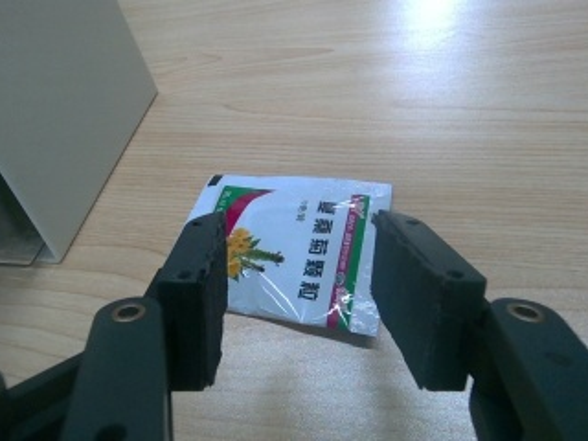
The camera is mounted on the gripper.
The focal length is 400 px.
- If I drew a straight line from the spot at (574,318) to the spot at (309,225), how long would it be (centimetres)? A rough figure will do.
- Looks like 9 cm.
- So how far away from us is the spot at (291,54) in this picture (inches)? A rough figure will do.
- 10 in, roughly.
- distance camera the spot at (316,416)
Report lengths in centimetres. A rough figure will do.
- It's about 13 cm away.
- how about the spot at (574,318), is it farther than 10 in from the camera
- no
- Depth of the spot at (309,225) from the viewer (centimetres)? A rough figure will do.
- 16 cm.
